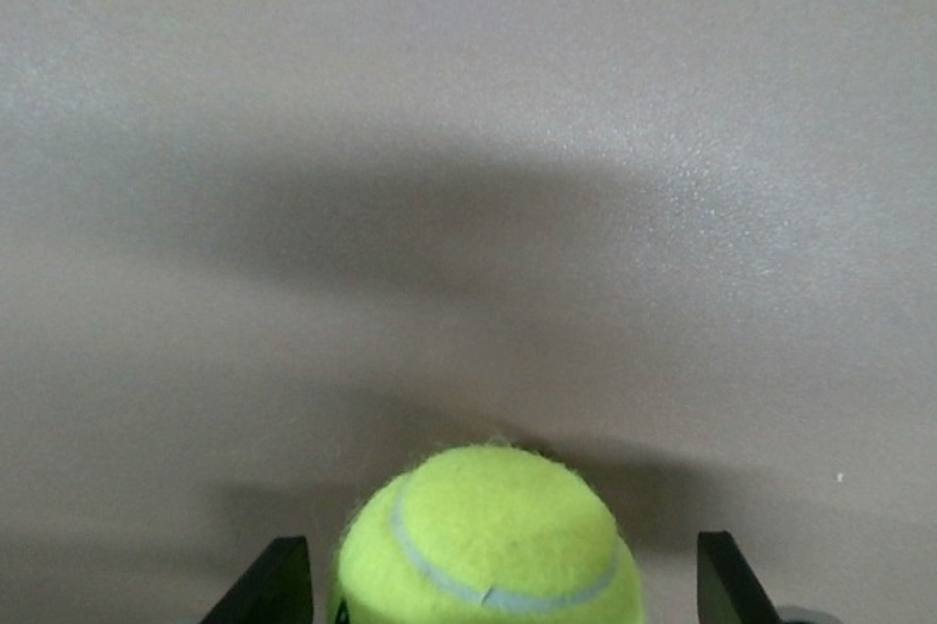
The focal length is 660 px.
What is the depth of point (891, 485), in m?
0.17
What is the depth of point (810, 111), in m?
0.16
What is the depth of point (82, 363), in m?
0.17
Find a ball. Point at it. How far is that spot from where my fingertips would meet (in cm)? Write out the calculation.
Where the fingertips would meet: pixel (504, 555), depth ~ 16.4 cm
Ball: pixel (485, 597), depth ~ 11.7 cm
Ahead = object depth - fingertip depth = 11.7 - 16.4 = -4.7 cm
Right of the fingertips ~ 0.0 cm
Down from the fingertips ~ -0.9 cm
Total distance = sqrt(ahead**2 + right**2 + down**2) = sqrt((-4.7)**2 + 0.0**2 + (-0.9)**2) = 4.8 cm
